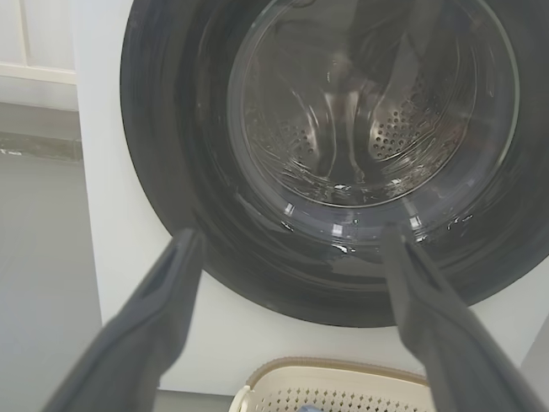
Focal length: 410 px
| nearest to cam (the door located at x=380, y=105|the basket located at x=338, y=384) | the door |
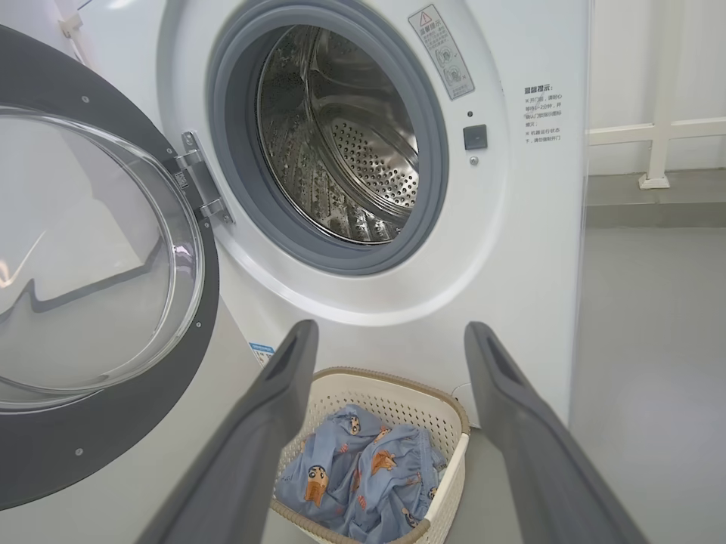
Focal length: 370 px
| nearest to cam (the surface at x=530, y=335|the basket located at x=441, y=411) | the surface at x=530, y=335 |
